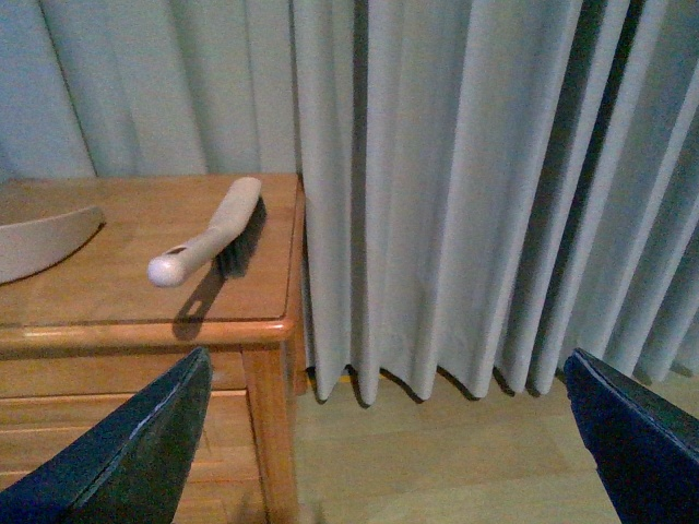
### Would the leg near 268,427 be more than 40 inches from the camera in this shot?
No.

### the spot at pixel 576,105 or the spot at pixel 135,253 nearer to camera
spot at pixel 135,253

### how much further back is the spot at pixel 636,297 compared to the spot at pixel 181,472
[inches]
34.9

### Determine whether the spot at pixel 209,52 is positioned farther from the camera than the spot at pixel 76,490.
Yes.

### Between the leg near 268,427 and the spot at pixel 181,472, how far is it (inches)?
17.3

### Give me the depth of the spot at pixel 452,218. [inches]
30.2

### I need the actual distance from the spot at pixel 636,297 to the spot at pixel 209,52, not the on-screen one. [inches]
39.4

